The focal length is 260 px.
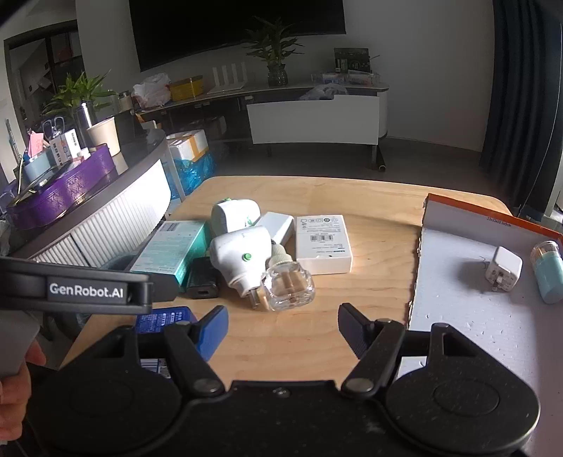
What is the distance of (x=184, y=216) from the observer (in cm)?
40.5

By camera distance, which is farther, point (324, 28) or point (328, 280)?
point (324, 28)

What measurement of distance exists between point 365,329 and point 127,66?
7.135ft

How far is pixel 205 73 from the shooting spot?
1338 mm

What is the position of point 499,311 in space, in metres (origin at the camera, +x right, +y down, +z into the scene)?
(0.227, 0.068, 0.201)

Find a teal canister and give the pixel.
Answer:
(547,274)

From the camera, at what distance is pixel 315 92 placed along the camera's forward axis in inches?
40.21

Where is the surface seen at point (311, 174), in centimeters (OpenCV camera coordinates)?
(14.4, -36.1, 126.9)

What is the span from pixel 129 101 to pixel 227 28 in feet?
2.534

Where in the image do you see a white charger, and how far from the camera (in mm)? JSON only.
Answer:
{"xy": [503, 269], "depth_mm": 209}

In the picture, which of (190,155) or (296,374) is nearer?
(296,374)

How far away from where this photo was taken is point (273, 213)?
1.080 ft

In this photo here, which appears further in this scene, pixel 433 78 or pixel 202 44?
pixel 202 44

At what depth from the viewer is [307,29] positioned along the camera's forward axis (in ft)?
3.404

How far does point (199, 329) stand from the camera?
9.6 cm

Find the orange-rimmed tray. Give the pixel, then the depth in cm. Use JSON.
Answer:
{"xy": [457, 207], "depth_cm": 27.8}

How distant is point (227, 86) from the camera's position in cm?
133.3

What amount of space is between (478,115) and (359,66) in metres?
0.769

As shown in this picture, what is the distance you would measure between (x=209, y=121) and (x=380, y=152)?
3.254 feet

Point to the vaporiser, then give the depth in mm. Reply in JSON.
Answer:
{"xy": [246, 257], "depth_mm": 246}

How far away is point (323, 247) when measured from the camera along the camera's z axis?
0.273 meters
